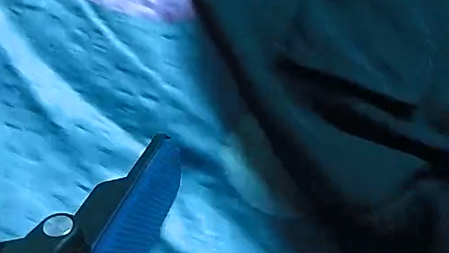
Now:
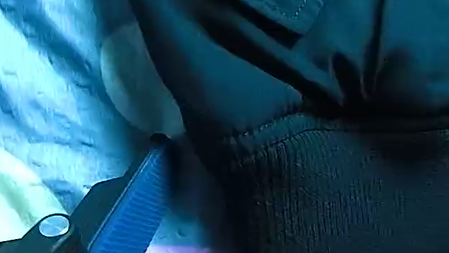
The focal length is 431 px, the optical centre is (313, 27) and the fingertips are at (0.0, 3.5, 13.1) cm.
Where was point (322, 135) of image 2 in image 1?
out of view
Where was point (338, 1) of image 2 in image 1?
[447, 57]
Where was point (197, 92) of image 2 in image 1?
[323, 178]
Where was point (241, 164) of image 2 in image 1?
[371, 240]
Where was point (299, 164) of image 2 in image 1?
[428, 229]
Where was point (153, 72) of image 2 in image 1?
[278, 165]
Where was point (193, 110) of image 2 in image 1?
[322, 196]
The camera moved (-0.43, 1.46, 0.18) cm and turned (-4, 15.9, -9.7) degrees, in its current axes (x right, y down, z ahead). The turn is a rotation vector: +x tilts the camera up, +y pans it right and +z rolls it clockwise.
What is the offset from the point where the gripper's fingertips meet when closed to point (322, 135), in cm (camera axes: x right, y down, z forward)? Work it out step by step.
Same point in image 1: out of view, so can't triangulate
Depth by eye: about 13.5 cm
Right of the camera = (x - centre x) * depth / focal length = (322 - 313) * 13.5 / 431 = 0.3 cm
Down from the camera = (y - centre y) * depth / focal length = (135 - 27) * 13.5 / 431 = 3.4 cm
From the fingertips = (right, down, depth) - fingertips = (0.3, 3.4, 13.5) - (0.0, 3.5, 13.1) = (0.3, -0.1, 0.4) cm
Would the fingertips close on that exact spot? yes
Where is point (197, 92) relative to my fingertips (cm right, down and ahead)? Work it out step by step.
Same point in image 1: (323, 178)
Lens distortion: too large to triangulate
Depth by eye: about 11.4 cm
Right of the camera: about -3.2 cm
Down from the camera: about 1.8 cm
From the fingertips = (right, down, depth) - fingertips = (-3.2, 1.8, 11.4) - (0.0, 3.5, 13.1) = (-3.2, -1.7, -1.7) cm
Would the fingertips close on that exact spot? no
